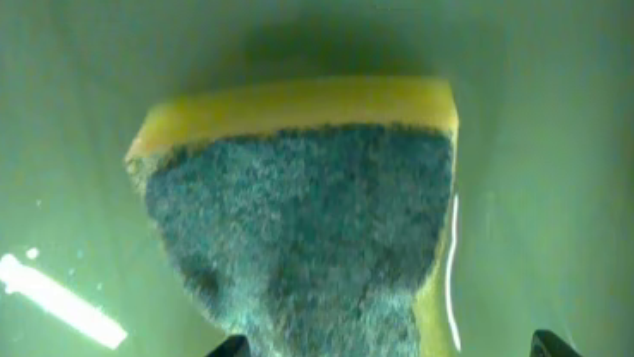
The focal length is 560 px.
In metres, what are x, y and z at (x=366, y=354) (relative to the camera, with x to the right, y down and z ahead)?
(0.009, 0.032, 0.102)

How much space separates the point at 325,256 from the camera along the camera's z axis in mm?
93

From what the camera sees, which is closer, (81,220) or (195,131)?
(195,131)

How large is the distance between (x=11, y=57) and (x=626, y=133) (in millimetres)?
120

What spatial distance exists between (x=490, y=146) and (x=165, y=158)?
6.1 cm

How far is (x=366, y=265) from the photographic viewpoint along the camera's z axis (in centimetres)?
9.3

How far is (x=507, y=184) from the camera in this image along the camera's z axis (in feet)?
0.37

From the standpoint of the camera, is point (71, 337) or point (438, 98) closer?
point (438, 98)

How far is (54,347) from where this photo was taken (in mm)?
144

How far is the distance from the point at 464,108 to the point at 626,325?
0.224ft

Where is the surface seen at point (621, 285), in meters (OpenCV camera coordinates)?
(0.070, 0.025, 0.120)

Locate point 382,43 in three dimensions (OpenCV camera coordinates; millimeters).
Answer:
(12, -25, 103)

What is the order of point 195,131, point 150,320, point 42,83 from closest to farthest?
point 195,131, point 42,83, point 150,320

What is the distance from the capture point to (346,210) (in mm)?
89

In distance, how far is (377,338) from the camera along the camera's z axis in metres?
0.10

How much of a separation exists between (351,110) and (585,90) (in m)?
0.05

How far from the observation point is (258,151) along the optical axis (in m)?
0.09

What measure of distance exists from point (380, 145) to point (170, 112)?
0.138ft

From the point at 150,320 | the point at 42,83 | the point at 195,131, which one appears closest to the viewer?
the point at 195,131

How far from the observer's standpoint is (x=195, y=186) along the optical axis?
0.295ft

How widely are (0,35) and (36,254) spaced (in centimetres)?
4.8

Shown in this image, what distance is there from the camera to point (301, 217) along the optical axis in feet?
0.30
